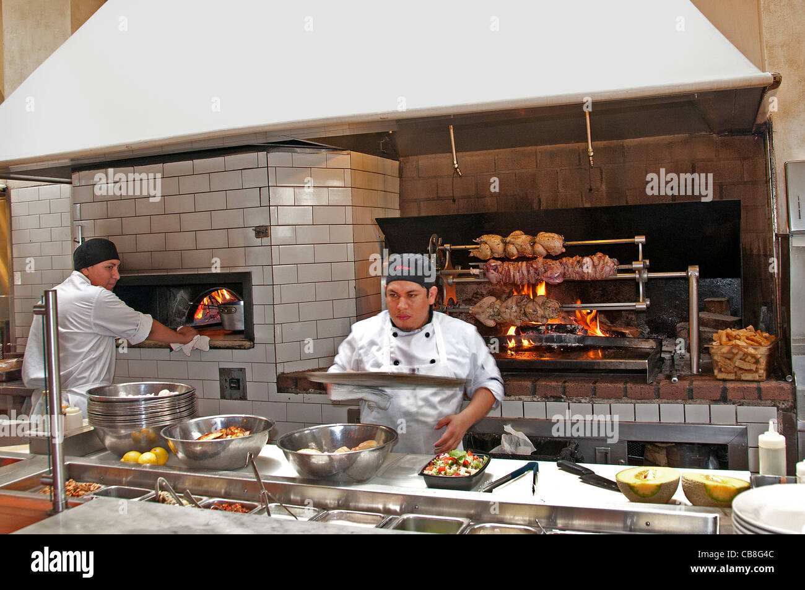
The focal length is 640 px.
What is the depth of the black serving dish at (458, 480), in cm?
207.3
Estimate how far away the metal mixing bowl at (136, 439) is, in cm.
259.8
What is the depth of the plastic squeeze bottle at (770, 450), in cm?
190.5
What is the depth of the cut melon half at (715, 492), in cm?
188.0
